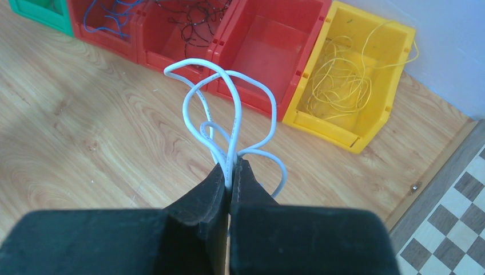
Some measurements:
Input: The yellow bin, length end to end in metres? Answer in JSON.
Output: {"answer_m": 0.183}
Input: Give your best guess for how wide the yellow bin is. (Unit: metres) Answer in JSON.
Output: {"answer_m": 0.119}
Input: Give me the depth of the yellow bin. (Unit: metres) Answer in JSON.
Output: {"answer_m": 0.362}
